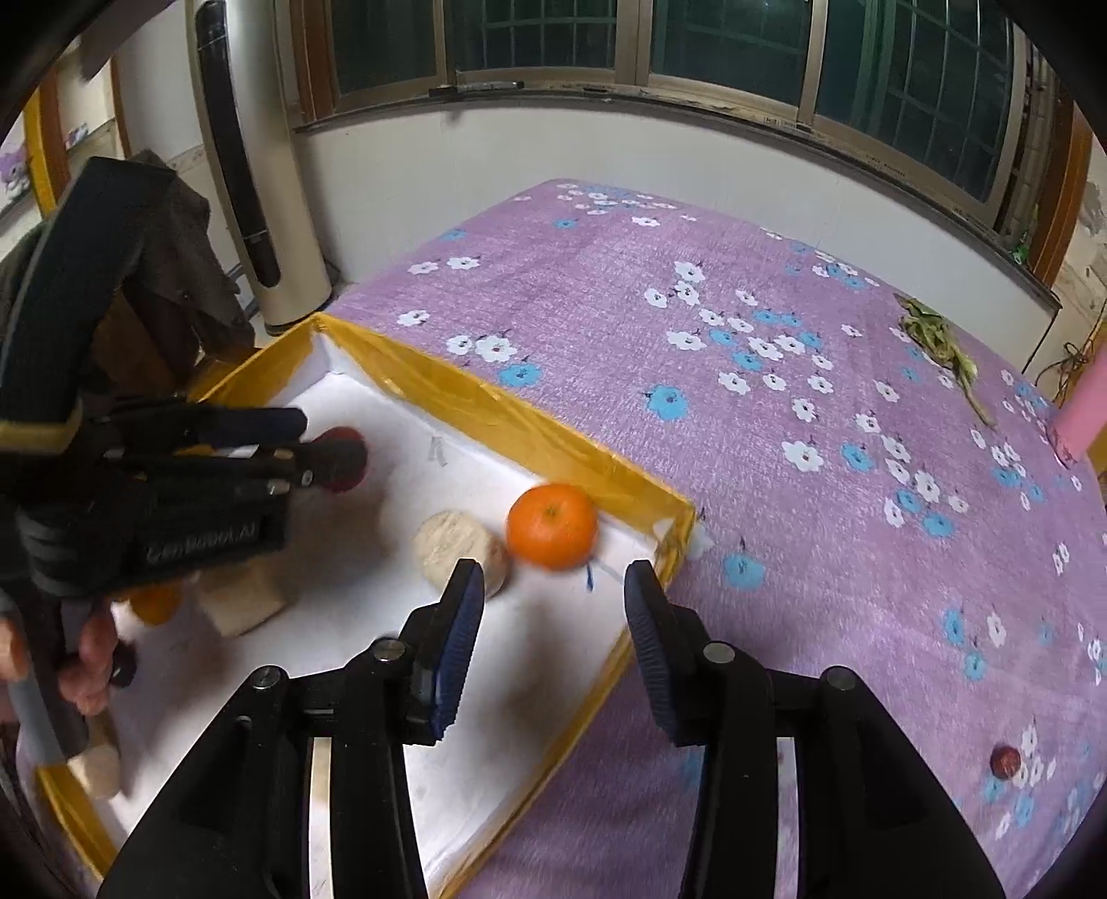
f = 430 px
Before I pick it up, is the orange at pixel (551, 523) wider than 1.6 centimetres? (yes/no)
Yes.
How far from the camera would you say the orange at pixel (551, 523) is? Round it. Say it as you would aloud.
Sixteen centimetres.
